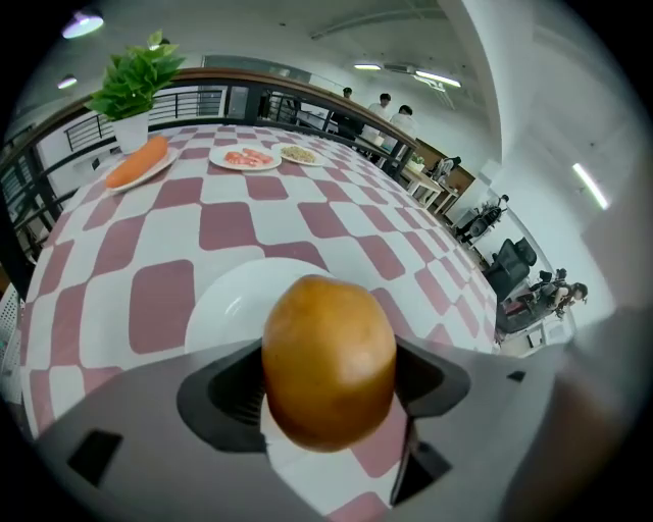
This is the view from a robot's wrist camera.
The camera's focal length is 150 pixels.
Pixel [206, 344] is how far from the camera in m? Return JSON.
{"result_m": 0.090}
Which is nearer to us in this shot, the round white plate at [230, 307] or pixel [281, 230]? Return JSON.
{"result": "round white plate at [230, 307]"}
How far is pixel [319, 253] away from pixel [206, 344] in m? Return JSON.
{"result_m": 0.151}
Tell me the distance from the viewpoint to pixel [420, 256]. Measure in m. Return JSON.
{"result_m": 0.285}
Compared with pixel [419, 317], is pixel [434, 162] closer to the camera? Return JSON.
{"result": false}
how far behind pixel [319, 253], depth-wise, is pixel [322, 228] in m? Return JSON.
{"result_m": 0.031}
